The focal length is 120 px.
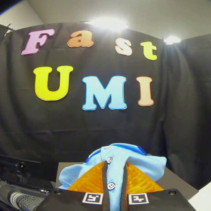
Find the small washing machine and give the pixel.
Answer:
(21, 197)

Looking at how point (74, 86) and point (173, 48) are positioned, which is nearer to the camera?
point (74, 86)

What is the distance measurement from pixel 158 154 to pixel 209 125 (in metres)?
0.629

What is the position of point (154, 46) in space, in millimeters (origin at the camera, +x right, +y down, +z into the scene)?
(510, -780, 1051)

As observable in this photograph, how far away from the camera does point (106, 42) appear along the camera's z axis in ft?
3.049

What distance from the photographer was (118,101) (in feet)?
3.097

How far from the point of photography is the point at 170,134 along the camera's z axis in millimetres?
902

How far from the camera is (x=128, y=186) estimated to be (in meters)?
0.073

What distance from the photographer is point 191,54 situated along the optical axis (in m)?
0.788

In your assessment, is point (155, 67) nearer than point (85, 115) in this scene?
No

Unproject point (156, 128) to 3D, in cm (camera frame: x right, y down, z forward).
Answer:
(48.7, 24.1, 100.9)

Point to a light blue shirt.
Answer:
(115, 158)

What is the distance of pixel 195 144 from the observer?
2.209 ft

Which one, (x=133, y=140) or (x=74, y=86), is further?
(x=133, y=140)

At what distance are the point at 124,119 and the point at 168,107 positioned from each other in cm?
44.4

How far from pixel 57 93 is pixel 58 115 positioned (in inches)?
7.77

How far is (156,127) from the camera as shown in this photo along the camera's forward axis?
3.313 feet

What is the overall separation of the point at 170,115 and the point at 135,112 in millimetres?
337

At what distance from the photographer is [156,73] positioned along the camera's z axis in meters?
1.033
